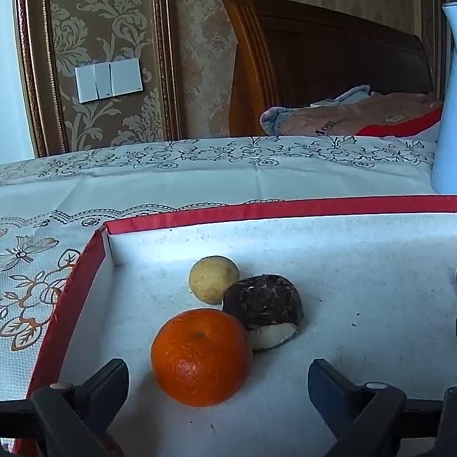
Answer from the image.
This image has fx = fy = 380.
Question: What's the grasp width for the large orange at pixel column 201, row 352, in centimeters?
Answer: Roughly 4.2 centimeters.

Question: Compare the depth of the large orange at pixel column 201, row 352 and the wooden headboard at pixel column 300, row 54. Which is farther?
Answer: The wooden headboard.

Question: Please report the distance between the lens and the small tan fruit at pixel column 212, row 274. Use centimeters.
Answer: Roughly 20.8 centimeters.

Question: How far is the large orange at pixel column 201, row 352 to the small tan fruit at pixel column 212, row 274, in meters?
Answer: Roughly 0.066 meters.

